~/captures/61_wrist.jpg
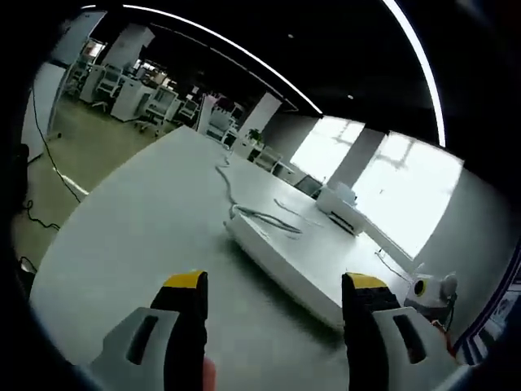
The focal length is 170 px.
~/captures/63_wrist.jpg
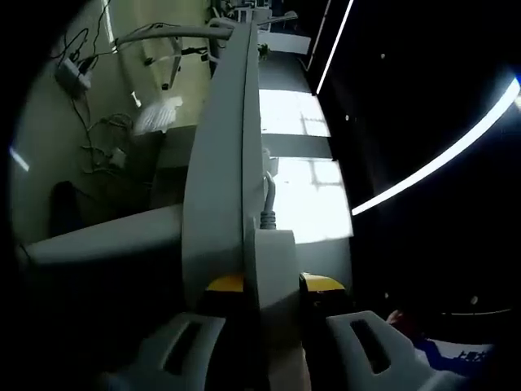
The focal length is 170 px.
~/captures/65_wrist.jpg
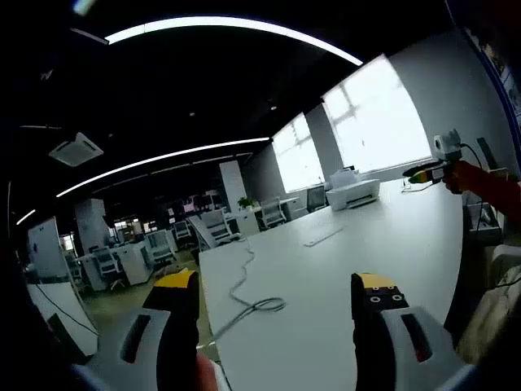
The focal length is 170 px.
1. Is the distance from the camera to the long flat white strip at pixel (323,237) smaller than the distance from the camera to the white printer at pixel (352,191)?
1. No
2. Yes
2
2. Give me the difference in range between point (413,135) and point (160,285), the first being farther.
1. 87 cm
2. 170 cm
2
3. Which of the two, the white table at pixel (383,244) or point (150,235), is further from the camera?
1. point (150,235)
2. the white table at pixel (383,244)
1
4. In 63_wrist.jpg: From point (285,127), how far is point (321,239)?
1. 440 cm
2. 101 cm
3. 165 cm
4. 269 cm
4
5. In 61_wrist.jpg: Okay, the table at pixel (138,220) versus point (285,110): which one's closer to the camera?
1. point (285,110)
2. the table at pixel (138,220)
2
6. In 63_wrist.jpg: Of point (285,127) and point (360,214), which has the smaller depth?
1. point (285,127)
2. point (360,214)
2
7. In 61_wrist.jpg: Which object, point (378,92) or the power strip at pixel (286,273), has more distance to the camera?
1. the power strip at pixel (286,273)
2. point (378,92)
2
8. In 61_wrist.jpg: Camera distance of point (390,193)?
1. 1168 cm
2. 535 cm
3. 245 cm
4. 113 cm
3
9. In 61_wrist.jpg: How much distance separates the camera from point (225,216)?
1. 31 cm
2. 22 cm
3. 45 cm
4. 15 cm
1
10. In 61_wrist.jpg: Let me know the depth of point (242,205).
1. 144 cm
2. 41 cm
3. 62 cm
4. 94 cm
2
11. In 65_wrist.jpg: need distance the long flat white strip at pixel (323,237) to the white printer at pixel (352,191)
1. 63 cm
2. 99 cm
1
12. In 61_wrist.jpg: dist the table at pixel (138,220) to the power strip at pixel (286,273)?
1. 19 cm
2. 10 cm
1
